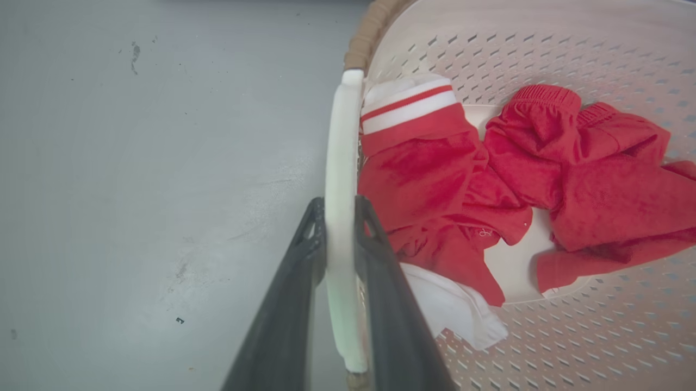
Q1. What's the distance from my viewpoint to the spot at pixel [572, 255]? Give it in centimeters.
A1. It's 26.1 cm away.

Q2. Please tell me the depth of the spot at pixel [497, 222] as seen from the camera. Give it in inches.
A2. The spot at pixel [497, 222] sits about 9.8 in away.

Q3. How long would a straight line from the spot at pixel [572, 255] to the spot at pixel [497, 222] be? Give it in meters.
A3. 0.095 m

